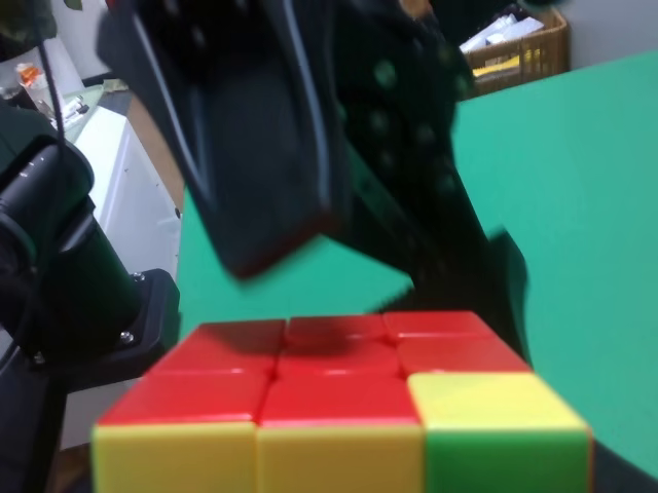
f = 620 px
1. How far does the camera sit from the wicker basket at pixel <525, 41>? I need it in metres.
About 1.276 metres from the camera.
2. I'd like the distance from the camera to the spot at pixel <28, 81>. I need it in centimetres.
Approximately 158.7 centimetres.
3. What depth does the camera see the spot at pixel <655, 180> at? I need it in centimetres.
Maybe 54.7 centimetres.
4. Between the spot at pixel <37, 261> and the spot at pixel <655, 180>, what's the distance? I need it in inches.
Estimated: 19.7 inches.
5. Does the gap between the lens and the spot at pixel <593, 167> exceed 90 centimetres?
No.
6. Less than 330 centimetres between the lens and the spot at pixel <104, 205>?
Yes.
